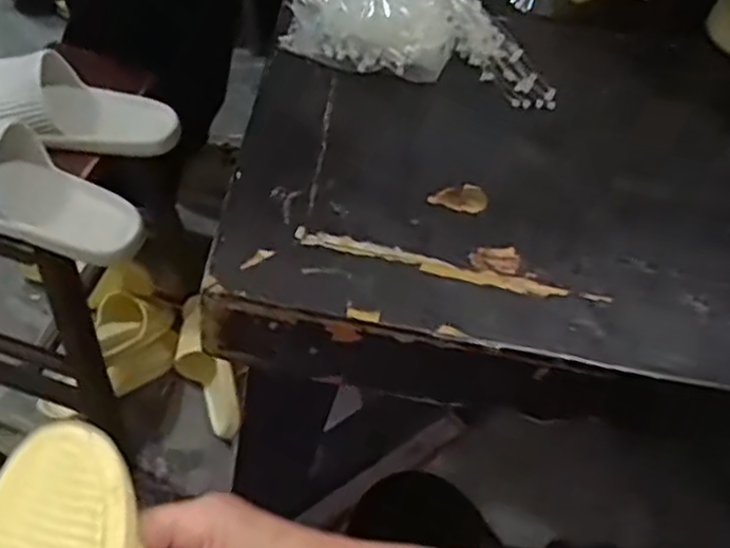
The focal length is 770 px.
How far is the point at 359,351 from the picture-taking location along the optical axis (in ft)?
1.213

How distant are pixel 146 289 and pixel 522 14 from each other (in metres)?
0.989

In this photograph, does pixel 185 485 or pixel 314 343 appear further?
pixel 185 485

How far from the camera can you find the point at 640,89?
0.514m

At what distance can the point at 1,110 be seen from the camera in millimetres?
868

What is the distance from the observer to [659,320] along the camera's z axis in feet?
1.270

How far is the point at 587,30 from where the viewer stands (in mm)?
545

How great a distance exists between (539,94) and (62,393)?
2.806 feet

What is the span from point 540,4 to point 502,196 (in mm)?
186

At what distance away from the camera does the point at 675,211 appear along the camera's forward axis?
436 mm

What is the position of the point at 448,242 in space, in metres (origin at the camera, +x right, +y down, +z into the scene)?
(0.041, -0.016, 0.393)

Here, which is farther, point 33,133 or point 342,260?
point 33,133

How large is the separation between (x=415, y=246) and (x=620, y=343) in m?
0.105

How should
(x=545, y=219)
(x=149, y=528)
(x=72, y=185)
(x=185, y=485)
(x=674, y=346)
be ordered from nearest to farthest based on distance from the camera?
1. (x=149, y=528)
2. (x=674, y=346)
3. (x=545, y=219)
4. (x=72, y=185)
5. (x=185, y=485)

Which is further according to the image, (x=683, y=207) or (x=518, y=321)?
(x=683, y=207)

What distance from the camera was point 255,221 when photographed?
1.243ft

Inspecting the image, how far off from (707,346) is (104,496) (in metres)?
0.288

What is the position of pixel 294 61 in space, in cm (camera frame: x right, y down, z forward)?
(-4.3, -12.6, 45.6)

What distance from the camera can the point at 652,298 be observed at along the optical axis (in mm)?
394

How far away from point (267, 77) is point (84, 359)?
2.311 ft

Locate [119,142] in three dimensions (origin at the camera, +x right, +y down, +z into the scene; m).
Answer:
(-0.288, -0.155, 0.870)

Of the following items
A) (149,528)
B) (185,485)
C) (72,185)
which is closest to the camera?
(149,528)

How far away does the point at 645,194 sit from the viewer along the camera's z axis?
0.442 metres
